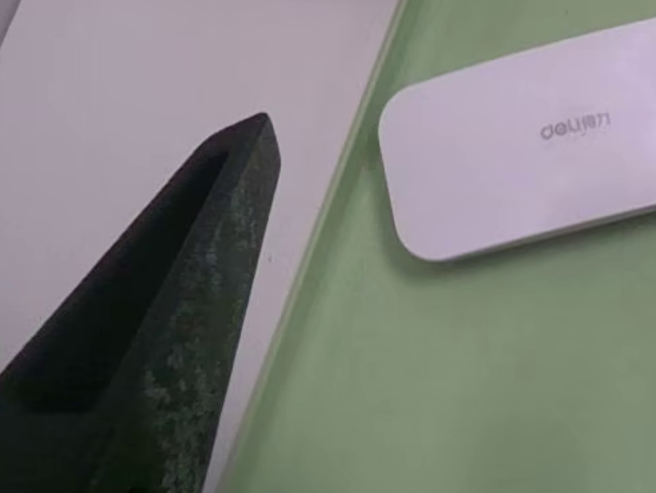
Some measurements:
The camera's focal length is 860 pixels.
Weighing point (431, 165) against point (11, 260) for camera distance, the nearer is point (431, 165).
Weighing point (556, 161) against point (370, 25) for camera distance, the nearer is point (556, 161).
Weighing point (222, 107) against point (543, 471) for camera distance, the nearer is point (543, 471).
